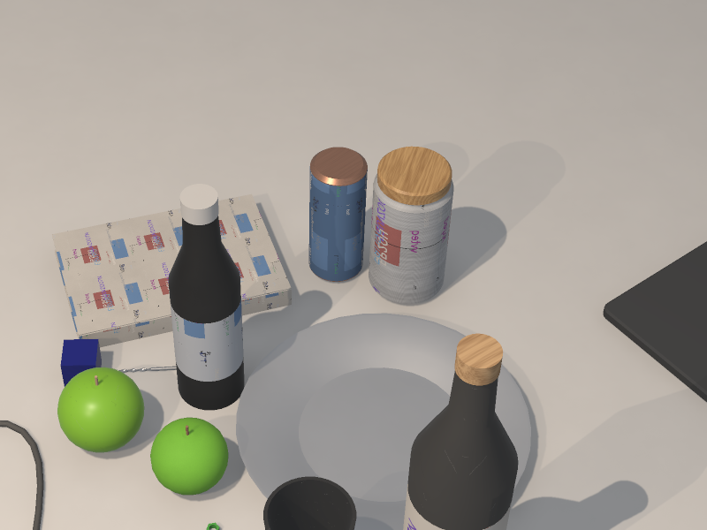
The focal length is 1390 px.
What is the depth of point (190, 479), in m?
1.139
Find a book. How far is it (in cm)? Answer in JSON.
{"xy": [140, 261], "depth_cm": 133.7}
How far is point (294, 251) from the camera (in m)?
1.385
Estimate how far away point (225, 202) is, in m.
1.400
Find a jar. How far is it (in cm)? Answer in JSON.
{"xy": [410, 224], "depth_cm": 125.7}
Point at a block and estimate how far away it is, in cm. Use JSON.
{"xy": [79, 357], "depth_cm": 123.9}
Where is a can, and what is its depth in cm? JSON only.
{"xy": [337, 213], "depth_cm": 128.7}
